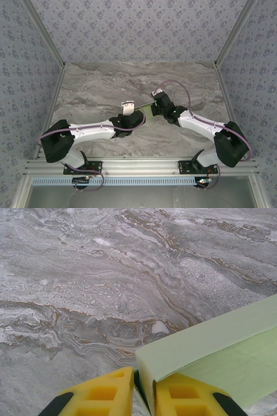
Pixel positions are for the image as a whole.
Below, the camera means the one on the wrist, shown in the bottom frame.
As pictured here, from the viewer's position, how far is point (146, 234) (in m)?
0.298

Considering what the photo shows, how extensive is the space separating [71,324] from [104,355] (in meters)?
0.061

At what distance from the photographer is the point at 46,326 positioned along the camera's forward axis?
0.215 meters

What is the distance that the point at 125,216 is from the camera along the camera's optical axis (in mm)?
321

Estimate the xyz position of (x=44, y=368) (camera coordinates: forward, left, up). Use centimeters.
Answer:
(19.2, 10.9, -6.4)

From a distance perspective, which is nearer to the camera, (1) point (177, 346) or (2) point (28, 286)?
(1) point (177, 346)

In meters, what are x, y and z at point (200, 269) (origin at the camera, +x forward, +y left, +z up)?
(0.264, -0.094, 0.067)

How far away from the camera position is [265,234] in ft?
0.999

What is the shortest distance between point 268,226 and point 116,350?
356 millimetres

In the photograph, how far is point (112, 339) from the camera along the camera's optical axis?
0.209 m

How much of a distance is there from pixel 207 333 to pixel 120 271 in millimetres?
195

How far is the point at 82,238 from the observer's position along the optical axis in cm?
29.1

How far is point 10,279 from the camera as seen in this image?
9.76 inches

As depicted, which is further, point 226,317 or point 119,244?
point 119,244

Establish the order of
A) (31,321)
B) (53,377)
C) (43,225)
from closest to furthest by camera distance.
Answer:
(53,377) → (31,321) → (43,225)

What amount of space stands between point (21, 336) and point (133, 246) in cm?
20.8

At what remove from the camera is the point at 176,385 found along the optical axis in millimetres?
70

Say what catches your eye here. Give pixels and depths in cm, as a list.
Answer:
- desk (108, 273): 25.7 cm
- paper box (207, 346): 8.1 cm
